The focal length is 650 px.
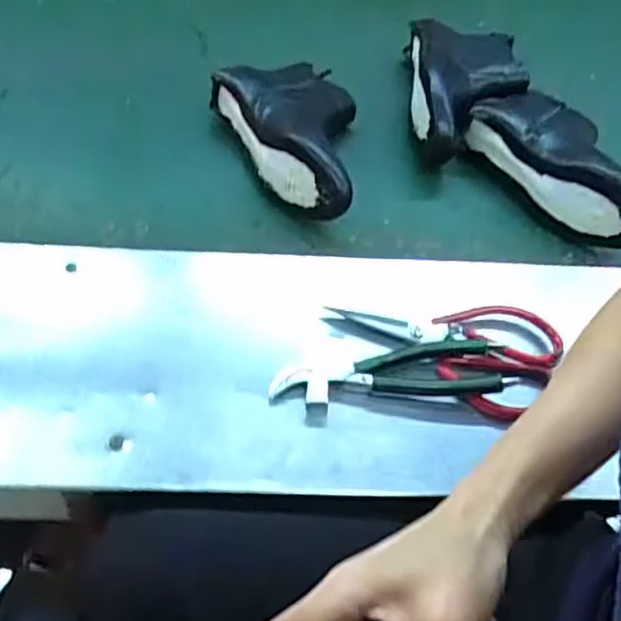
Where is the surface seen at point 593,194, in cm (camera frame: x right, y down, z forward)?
(28.1, -11.5, 64.5)

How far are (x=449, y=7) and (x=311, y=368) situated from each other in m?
0.884

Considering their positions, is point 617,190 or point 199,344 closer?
point 199,344

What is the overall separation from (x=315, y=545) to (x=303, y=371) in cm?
13.7

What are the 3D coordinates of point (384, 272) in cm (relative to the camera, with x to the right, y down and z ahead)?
(6.8, -3.5, 59.7)

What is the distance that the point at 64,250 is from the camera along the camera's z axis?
1.943 feet

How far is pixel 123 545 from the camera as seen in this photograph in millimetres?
474

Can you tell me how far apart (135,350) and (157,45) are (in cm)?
51.8

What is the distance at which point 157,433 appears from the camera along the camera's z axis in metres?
0.499

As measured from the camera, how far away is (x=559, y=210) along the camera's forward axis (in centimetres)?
68.2

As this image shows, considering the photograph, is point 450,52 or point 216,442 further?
point 450,52

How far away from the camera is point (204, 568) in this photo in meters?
0.484

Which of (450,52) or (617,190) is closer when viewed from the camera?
(617,190)

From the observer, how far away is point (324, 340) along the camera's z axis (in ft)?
1.817

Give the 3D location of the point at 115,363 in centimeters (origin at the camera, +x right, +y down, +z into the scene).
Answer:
(-16.3, 4.5, 54.2)

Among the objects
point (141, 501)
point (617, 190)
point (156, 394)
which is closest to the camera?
point (141, 501)

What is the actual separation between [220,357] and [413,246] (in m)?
0.244

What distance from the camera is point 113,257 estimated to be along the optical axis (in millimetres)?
595

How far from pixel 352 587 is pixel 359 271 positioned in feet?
1.145

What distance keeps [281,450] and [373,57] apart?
97.1 centimetres

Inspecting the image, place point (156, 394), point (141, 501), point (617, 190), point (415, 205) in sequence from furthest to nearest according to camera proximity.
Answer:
point (415, 205) > point (617, 190) > point (156, 394) > point (141, 501)

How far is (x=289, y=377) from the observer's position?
0.537 m

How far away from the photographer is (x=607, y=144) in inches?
46.94
